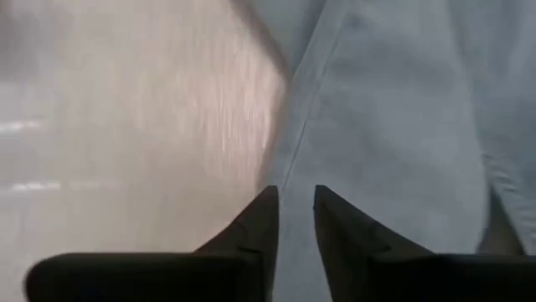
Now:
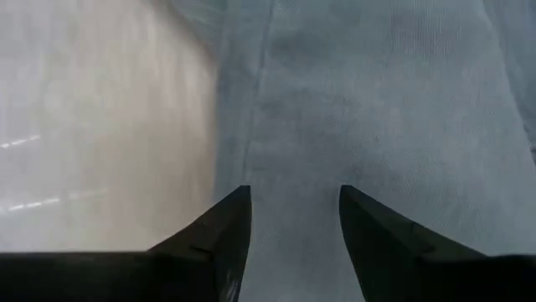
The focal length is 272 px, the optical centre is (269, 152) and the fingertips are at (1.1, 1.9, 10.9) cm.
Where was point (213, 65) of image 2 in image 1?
[286, 76]
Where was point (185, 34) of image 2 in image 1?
[266, 44]
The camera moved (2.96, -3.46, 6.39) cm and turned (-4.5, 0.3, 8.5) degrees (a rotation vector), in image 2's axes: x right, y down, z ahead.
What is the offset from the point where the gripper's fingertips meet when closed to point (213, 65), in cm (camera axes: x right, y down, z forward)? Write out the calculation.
In image 1: (286, 76)
Lens distortion: small
Without the rotation = (286, 76) rotated by (4.5, -0.3, -8.5) degrees = (272, 51)
Shift in x = 272 - 213 = 59 px
Pixels from centre = 272 - 269 = 3 px
Depth = (focal length · move right - pixels from centre · move ahead) / shift = (272 · 2.96 - 3 · 6.39) / 59 = (805.12 - 19.17) / 59 = 785.95 / 59 = 13.3 cm
Right of the camera = (x - centre x) · depth / focal length = (213 - 269) · 13.3 / 272 = -2.7 cm
Down from the camera = (y - centre y) · depth / focal length = (65 - 152) · 13.3 / 272 = -4.3 cm
Offset = (right, down, depth) - fingertips = (-2.7, -4.3, 13.3) - (1.1, 1.9, 10.9) = (-3.8, -6.2, 2.4) cm
If I closed now, would that point be between the fingertips? no
